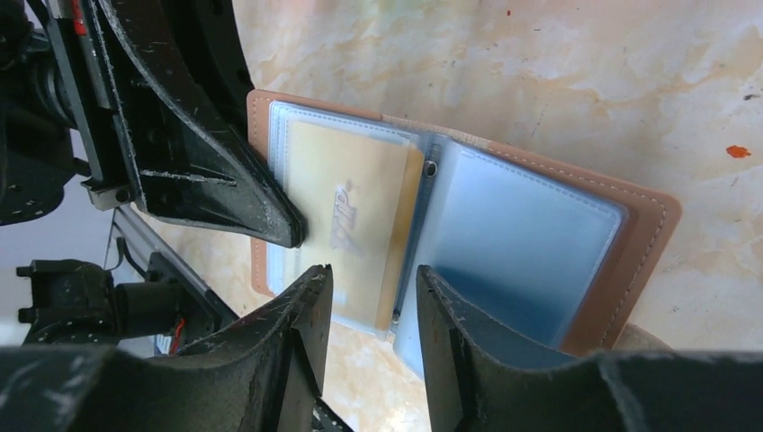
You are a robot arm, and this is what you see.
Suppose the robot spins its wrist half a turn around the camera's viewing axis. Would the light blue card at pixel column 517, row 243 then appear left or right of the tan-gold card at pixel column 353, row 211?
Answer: left
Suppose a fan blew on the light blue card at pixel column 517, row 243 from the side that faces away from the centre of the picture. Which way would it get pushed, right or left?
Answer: left
